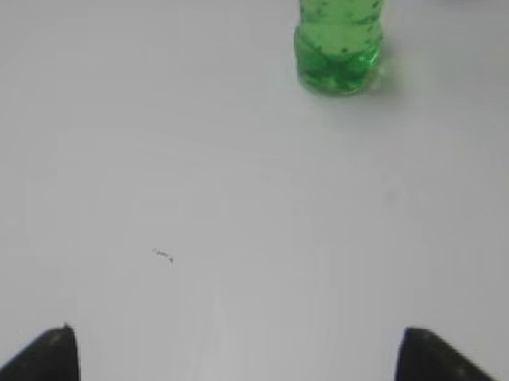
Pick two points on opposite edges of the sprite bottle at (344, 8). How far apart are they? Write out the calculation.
Actual span: about 5.3 cm
Endpoints: (300, 8), (382, 9)
Apparent span = sqrt((382 - 300)^2 + (9 - 8)^2) = 82 px
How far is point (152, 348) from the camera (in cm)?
36.0
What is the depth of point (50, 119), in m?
0.462
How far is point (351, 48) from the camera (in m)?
0.408
